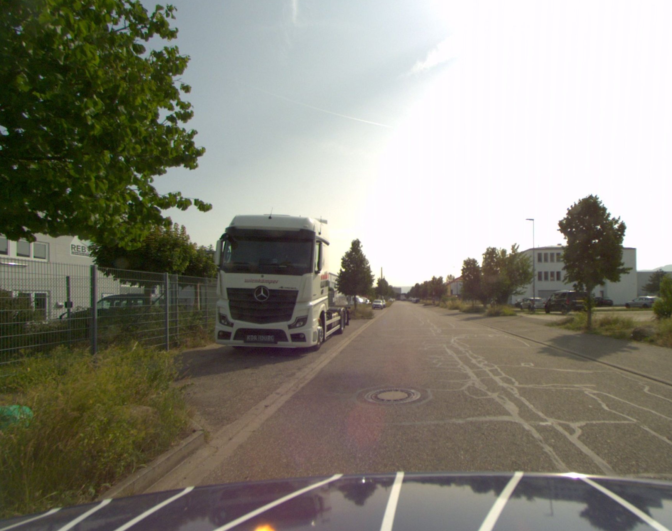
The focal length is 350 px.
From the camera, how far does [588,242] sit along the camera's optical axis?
12.1 m

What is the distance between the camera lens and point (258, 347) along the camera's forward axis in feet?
29.1

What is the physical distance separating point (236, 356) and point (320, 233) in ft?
13.0

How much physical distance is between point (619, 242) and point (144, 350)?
16835 mm

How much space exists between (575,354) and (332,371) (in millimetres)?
6996

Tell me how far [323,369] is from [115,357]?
17.9 feet

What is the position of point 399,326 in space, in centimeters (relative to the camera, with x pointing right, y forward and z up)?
(377, 1964, -349)

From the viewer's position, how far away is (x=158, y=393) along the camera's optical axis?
373 centimetres

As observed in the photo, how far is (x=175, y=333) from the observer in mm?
10436

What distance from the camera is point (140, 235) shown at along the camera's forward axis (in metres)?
3.92

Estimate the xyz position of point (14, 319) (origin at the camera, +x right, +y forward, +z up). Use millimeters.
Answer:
(-9453, 12537, -1724)

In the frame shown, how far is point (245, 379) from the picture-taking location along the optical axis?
284 inches

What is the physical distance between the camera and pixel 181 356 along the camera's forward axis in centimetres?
994

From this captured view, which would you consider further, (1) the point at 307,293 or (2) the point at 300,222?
(2) the point at 300,222

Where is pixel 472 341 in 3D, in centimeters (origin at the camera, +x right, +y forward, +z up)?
(524, 1245, -287)

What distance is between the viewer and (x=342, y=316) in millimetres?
14514

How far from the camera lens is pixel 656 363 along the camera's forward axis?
7.06 metres

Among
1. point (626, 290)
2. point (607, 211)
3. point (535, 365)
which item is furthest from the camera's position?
point (626, 290)

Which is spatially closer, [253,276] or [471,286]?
[253,276]

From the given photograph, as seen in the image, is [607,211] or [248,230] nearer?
[248,230]

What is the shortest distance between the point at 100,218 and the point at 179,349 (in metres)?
8.45

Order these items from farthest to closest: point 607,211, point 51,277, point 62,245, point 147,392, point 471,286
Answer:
point 471,286, point 51,277, point 607,211, point 147,392, point 62,245

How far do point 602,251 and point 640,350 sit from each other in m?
5.04
